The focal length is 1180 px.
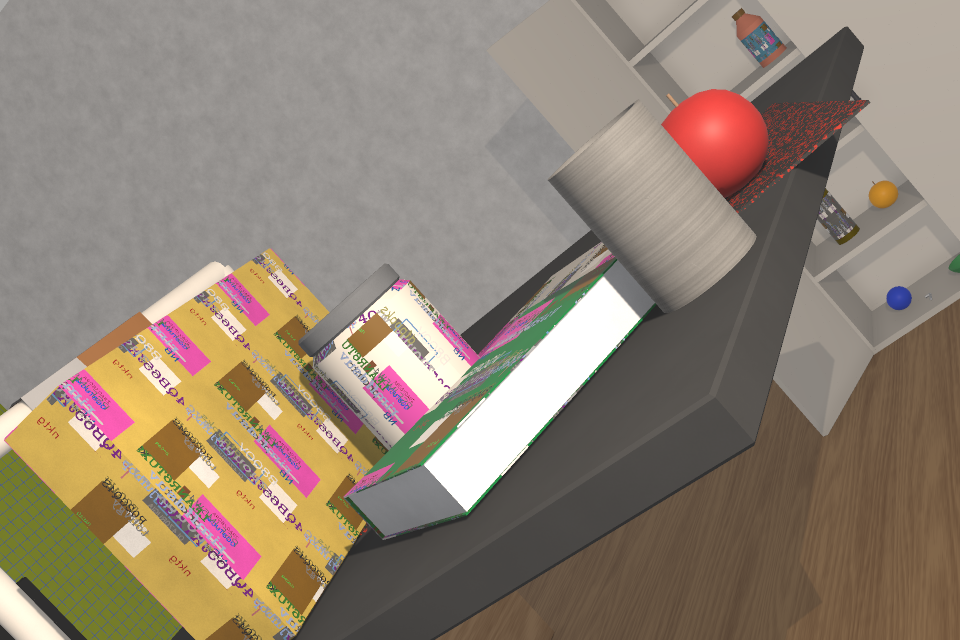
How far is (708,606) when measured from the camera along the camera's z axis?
2291 millimetres

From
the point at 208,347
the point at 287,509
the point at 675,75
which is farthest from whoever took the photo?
the point at 675,75

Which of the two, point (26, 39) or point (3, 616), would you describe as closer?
point (3, 616)

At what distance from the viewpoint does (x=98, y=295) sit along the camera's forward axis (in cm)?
458.7

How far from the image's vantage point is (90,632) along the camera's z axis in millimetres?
4588

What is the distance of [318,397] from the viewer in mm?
841

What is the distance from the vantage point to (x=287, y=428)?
2.573 feet

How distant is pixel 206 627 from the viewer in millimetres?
666

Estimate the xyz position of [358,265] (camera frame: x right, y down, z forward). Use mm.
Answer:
(-435, -195, 4220)

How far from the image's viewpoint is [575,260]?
1125 millimetres

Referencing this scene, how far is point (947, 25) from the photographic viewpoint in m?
2.423

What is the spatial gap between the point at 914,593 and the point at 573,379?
1374 mm

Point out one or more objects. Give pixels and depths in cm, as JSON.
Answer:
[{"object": "jar", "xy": [387, 354], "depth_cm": 76.2}, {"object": "mug", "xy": [653, 208], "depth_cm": 61.2}]

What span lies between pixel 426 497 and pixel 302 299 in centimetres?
34.0

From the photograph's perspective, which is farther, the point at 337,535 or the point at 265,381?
the point at 265,381

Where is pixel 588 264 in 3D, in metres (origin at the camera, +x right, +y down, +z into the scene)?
(0.095, -0.049, 1.032)

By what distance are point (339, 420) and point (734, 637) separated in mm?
1472

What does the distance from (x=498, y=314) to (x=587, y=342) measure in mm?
607
